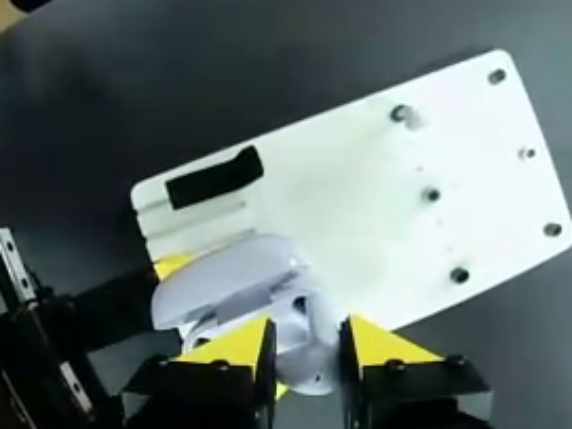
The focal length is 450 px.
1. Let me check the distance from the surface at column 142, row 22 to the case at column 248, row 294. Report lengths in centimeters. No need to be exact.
28 cm.
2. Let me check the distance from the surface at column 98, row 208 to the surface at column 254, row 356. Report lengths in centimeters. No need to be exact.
27 cm.
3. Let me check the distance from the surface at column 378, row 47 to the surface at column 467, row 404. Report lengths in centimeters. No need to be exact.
28 cm.
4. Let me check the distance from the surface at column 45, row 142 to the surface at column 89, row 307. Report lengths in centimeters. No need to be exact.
23 cm.
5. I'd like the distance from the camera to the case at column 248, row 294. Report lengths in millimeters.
124 mm.
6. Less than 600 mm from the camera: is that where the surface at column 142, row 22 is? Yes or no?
Yes.
